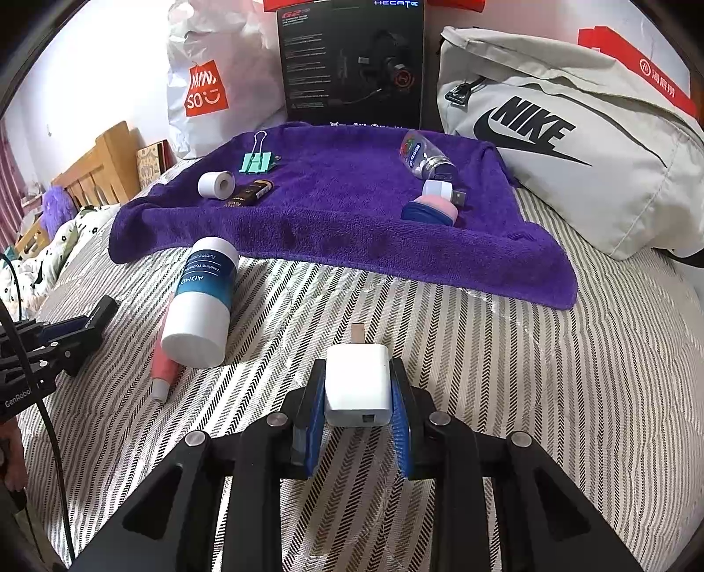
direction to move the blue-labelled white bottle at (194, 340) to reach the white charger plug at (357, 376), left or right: right
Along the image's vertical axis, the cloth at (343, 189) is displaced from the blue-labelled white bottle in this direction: up.
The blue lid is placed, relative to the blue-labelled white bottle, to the right in this shot.
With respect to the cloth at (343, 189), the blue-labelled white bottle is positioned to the left in the frame.
